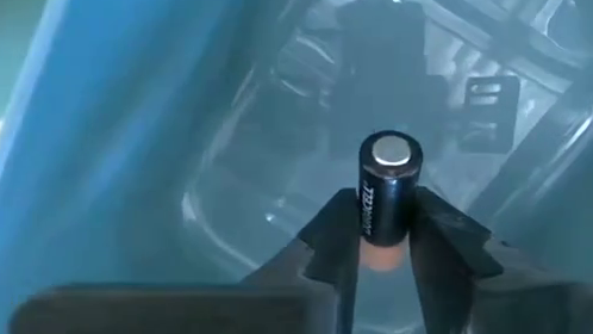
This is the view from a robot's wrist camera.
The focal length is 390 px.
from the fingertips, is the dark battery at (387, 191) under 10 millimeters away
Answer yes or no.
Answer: no
